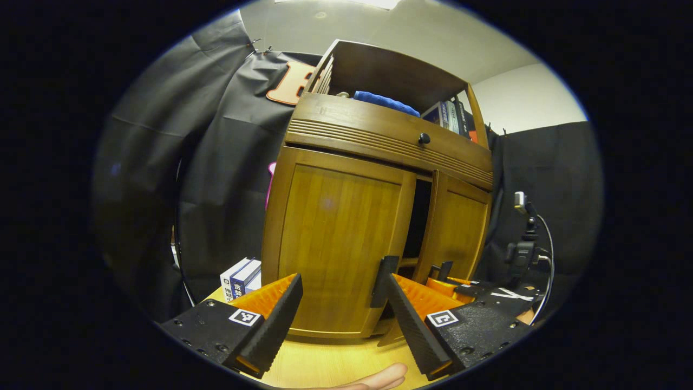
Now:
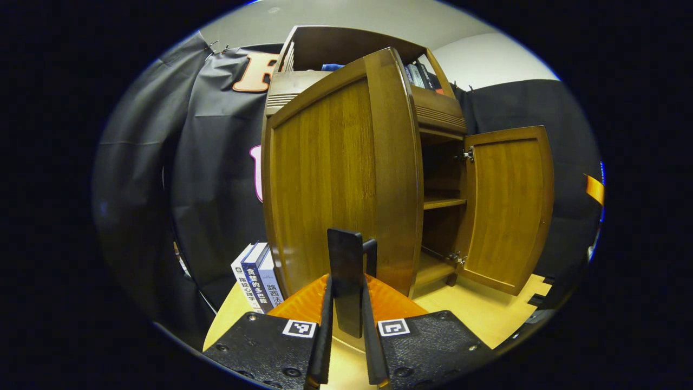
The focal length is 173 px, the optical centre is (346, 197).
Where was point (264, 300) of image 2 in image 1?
hidden
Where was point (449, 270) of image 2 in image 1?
hidden
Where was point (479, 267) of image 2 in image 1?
hidden
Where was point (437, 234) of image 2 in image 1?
hidden
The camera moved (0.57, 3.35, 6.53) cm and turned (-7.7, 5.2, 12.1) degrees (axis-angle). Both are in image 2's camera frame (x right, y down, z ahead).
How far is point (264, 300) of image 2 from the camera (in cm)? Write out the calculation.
In image 1: hidden, so can't triangulate
Estimated depth ~ 32.3 cm
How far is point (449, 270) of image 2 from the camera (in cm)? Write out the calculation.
In image 1: hidden, so can't triangulate
Estimated depth ~ 46.1 cm
